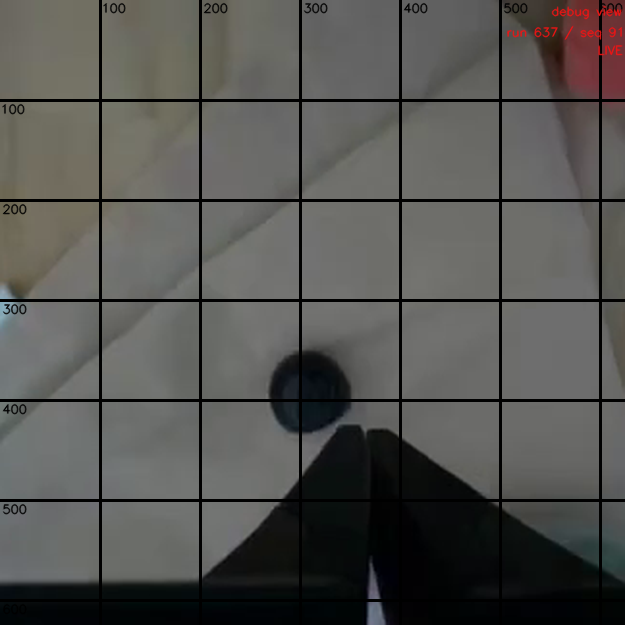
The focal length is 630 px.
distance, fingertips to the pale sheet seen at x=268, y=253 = 9 centimetres.
